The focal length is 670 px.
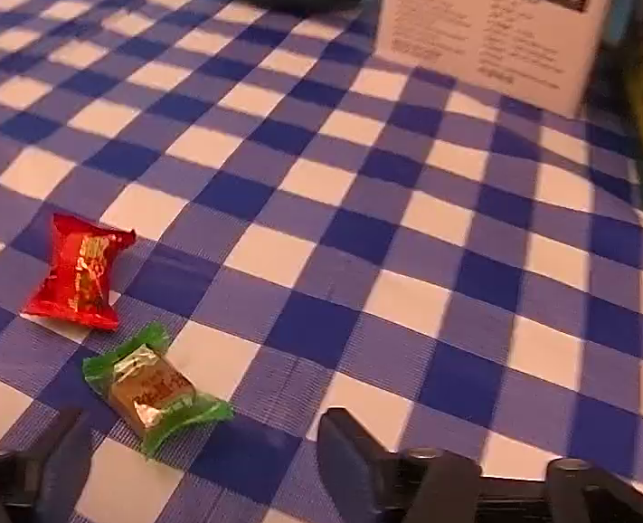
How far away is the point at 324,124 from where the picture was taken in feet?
1.117

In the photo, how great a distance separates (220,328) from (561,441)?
125mm

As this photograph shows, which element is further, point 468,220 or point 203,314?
point 468,220

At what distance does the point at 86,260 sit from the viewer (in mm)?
228

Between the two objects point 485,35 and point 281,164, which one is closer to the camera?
point 281,164

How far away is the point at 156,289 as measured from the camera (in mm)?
241

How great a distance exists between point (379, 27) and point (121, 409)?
1.110 ft

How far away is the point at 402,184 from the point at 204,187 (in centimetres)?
9.0

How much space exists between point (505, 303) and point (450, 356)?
1.55 inches

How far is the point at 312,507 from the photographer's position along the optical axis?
188 mm

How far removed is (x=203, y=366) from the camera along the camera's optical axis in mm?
220

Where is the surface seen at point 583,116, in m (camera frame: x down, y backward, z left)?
(-0.087, -0.391, -0.164)

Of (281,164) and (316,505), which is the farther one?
(281,164)

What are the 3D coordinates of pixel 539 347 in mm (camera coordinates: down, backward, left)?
(32, -246, -83)

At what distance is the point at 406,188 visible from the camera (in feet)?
1.003

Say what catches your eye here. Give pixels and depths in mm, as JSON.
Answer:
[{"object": "green-wrapped candy", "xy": [157, 389], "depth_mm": 196}, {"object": "red-wrapped candy", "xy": [81, 274], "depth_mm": 225}, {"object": "worktop", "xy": [385, 175], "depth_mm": 312}]

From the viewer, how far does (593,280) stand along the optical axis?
0.277 meters

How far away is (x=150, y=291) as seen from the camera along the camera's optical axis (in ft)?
0.788
